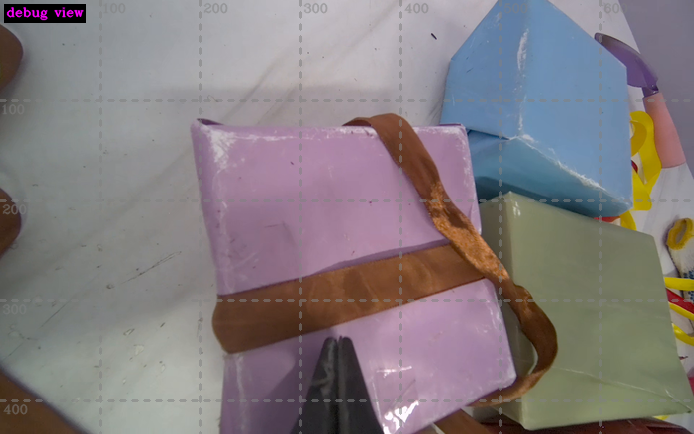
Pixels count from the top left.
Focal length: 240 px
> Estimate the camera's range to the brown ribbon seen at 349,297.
0.101 meters
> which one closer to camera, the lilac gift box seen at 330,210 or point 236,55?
The lilac gift box seen at 330,210
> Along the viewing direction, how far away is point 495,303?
0.125 meters
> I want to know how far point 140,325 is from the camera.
0.141 meters
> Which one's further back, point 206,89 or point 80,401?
Point 206,89
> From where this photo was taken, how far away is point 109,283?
0.140 meters
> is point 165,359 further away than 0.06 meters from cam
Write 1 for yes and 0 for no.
1
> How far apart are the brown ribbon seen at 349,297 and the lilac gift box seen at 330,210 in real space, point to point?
0.035 meters
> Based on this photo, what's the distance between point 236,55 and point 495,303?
0.230 meters
